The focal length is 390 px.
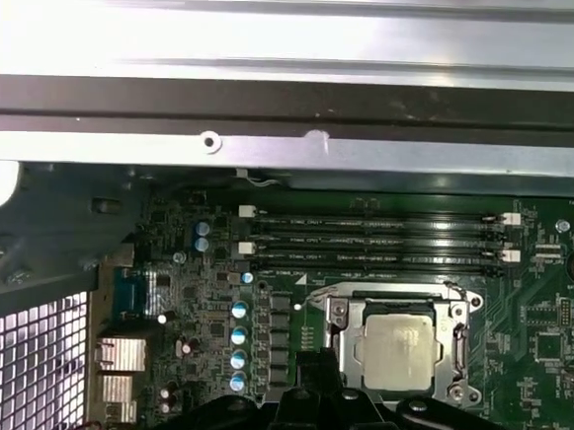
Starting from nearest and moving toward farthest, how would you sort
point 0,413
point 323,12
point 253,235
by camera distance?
1. point 0,413
2. point 253,235
3. point 323,12

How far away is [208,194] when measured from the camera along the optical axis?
233 mm

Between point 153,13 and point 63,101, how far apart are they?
212 millimetres

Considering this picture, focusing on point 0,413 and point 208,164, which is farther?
point 0,413

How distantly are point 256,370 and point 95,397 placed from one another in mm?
85

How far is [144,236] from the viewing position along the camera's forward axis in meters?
0.232

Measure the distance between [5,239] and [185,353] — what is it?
13.6cm

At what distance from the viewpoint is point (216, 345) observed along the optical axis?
230 millimetres

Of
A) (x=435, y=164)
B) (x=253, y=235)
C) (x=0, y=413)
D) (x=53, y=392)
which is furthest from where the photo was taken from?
(x=253, y=235)

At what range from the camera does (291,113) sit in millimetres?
82

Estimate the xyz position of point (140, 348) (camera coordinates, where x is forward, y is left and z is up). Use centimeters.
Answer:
(20.2, 7.5, -6.9)

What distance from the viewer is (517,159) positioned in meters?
0.082

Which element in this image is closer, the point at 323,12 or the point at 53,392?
the point at 53,392

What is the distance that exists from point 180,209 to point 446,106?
0.180 metres

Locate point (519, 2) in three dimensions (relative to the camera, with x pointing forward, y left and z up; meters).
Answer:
(0.256, -0.155, 0.142)

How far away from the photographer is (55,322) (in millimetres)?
170

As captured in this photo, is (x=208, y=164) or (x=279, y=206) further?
(x=279, y=206)

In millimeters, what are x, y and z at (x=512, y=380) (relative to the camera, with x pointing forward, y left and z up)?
(228, -133, -98)

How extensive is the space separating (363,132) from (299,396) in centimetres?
7.6

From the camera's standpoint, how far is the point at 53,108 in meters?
0.083

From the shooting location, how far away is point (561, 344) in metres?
0.228

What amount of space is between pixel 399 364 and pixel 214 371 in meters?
0.107

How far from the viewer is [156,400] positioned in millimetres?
228
